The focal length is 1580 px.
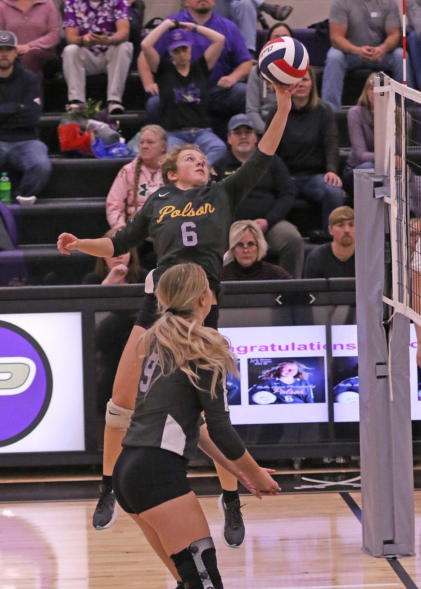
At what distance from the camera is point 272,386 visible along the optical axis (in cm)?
1209

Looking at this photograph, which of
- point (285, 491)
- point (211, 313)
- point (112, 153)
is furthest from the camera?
point (112, 153)

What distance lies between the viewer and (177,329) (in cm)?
625

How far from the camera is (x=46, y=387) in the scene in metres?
12.0

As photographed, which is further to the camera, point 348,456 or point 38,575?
point 348,456

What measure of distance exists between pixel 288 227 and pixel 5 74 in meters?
3.63

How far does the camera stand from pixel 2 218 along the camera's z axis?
1457cm

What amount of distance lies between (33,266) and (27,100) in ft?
6.88

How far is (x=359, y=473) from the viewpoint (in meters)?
12.4

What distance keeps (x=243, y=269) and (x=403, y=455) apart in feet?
12.9

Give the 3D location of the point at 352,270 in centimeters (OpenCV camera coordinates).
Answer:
(118, -20, 1309)

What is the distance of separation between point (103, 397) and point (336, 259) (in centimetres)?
241

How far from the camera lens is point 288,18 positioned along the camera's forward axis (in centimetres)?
2127

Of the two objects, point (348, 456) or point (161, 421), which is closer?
point (161, 421)

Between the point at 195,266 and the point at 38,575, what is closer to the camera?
the point at 195,266

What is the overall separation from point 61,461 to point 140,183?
10.2ft

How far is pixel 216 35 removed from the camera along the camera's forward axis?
1620 centimetres

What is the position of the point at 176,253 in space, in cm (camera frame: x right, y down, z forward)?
(-17, -21, 796)

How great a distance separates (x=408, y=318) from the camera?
9.31 m

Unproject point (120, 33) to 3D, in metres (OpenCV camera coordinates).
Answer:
(-0.98, -2.82, 17.09)

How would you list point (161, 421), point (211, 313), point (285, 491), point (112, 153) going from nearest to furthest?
point (161, 421) → point (211, 313) → point (285, 491) → point (112, 153)

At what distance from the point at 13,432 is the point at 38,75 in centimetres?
664

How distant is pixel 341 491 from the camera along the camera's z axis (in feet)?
37.9
